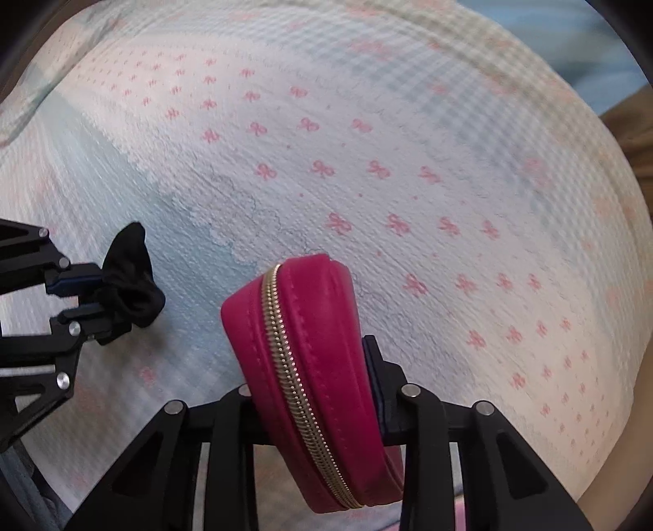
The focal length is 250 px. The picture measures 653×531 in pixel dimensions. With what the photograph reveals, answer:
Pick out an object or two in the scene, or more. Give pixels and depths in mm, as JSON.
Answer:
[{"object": "magenta zipped pouch", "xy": [310, 367], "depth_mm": 64}, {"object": "black cloth", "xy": [130, 282], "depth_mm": 96}]

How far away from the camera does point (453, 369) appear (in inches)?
5.24

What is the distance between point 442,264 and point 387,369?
0.081 m

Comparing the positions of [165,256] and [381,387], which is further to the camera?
[165,256]

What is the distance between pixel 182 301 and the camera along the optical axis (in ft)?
0.430

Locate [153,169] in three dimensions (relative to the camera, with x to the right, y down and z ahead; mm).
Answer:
(-128, -80, 141)

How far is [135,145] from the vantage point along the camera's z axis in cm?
14.3

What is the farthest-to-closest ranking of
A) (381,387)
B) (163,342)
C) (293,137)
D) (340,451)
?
(293,137) > (163,342) > (381,387) > (340,451)

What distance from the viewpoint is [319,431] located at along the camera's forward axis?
0.062 m

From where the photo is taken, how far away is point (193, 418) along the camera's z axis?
0.225 feet

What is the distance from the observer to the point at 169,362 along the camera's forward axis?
0.126m

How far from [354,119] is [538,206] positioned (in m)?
0.169

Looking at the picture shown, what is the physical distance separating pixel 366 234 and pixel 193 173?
12.0 cm

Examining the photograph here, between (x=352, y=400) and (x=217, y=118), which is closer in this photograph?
(x=352, y=400)

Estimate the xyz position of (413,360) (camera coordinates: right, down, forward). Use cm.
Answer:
(4.9, 4.7, 13.3)

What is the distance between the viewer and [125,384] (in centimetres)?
12.1

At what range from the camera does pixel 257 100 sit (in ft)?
0.498

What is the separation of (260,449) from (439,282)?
0.147 metres
